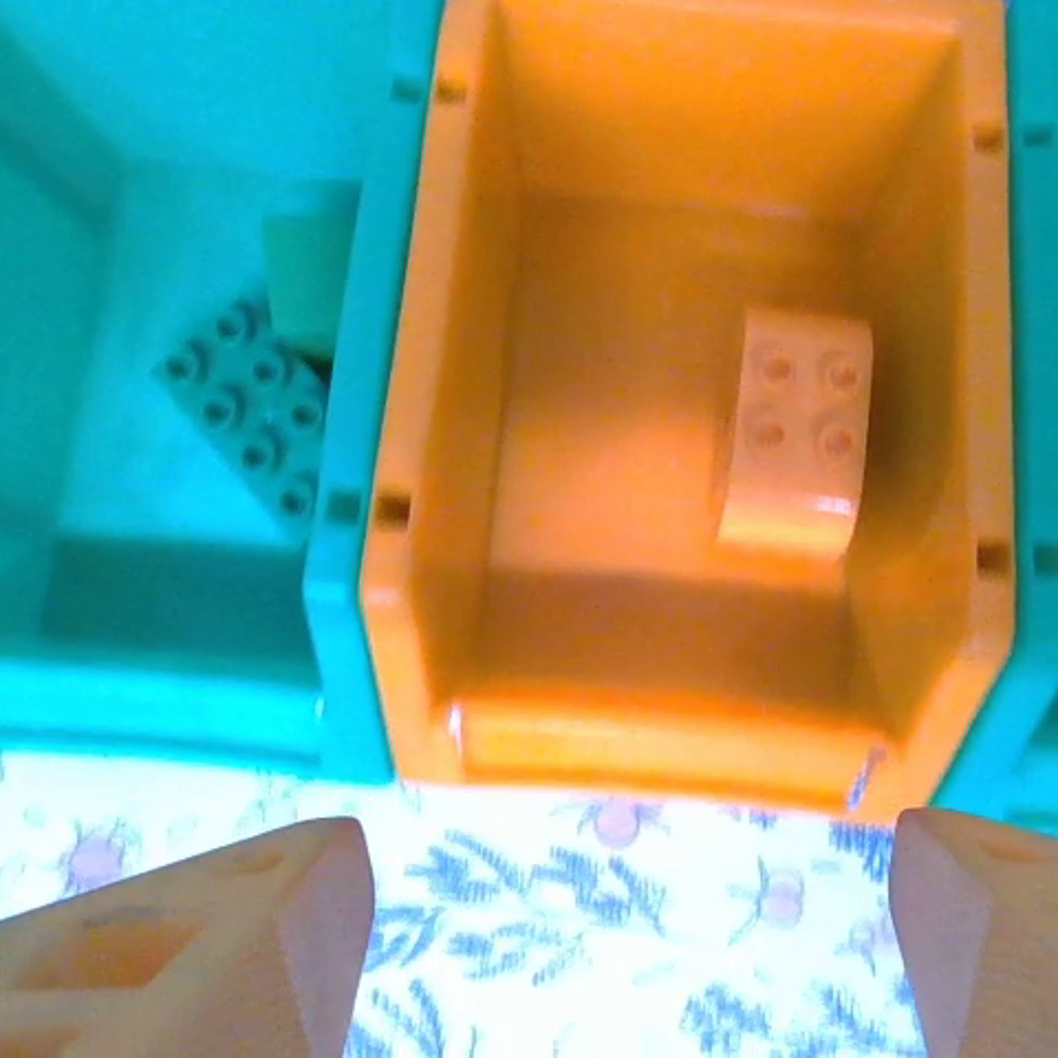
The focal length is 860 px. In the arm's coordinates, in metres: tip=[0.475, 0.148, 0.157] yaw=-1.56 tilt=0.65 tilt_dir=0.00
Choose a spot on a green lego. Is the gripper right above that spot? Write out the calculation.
Green lego: pixel (254, 408)
Spot straight below the gripper: (623, 782)
Error right in the image ≈ -0.093 m
Error up in the image ≈ 0.094 m
Image right, in the arm's axes = (cos(yaw), sin(yaw)) = (cos(-1.56), sin(-1.56)) = (0.011, -1.000)
Image up, in the arm's axes = (-sin(yaw), cos(yaw)) = (1.000, 0.011)
Move = error right × image right + error up × image up = -0.093 × (0.011, -1.000) + 0.094 × (1.000, 0.011) = (0.093, 0.094) m
Target = tip + move = (0.475, 0.148) + (0.093, 0.094) = (0.568, 0.242) m
Distance to move = √(0.093² + 0.094²) = 0.132 m
Lined up (within 0.02 m)? 0.132 ≥ 0.02, so no
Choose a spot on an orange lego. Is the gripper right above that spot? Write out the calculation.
Orange lego: pixel (794, 455)
Spot straight below the gripper: (623, 782)
Error right in the image ≈ 0.041 m
Error up in the image ≈ 0.074 m
Image right, in the arm's axes = (cos(yaw), sin(yaw)) = (cos(-1.56), sin(-1.56)) = (0.011, -1.000)
Image up, in the arm's axes = (-sin(yaw), cos(yaw)) = (1.000, 0.011)
Move = error right × image right + error up × image up = 0.041 × (0.011, -1.000) + 0.074 × (1.000, 0.011) = (0.074, -0.040) m
Target = tip + move = (0.475, 0.148) + (0.074, -0.040) = (0.549, 0.108) m
Distance to move = √(0.074² + (-0.040)²) = 0.084 m
Lined up (within 0.02 m)? 0.084 ≥ 0.02, so no
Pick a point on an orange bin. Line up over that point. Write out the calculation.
Orange bin: pixel (695, 400)
Spot straight below the gripper: (623, 782)
Error right in the image ≈ 0.023 m
Error up in the image ≈ 0.102 m
Image right, in the arm's axes = (cos(yaw), sin(yaw)) = (cos(-1.56), sin(-1.56)) = (0.011, -1.000)
Image up, in the arm's axes = (-sin(yaw), cos(yaw)) = (1.000, 0.011)
Move = error right × image right + error up × image up = 0.023 × (0.011, -1.000) + 0.102 × (1.000, 0.011) = (0.102, -0.022) m
Target = tip + move = (0.475, 0.148) + (0.102, -0.022) = (0.577, 0.126) m
Distance to move = √(0.102² + (-0.022)²) = 0.104 m
Lined up to begin with (within 0.02 m)? 0.104 ≥ 0.02, so no
